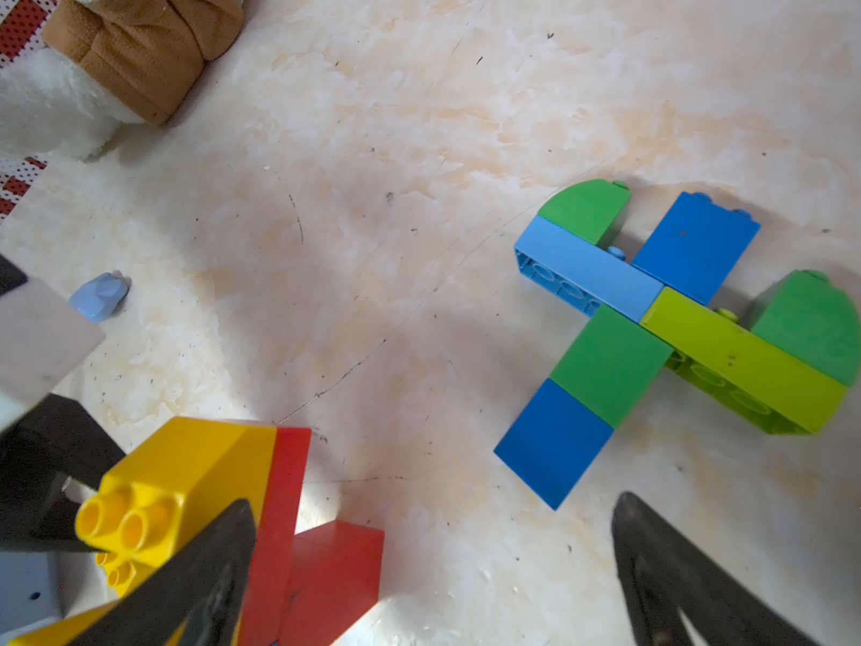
Q: How much distance separates the camera from the blue brick seen at column 699, row 240 (cm)? Digits only.
A: 15.0
Q: How far must I translate sideways so my jaws align with the blue brick seen at column 699, row 240 (cm)?
A: right 11.3
Q: Please tell me how far I should go up or down in the end effector's frame to center on the blue brick seen at column 699, row 240. (in cm)
A: up 4.7
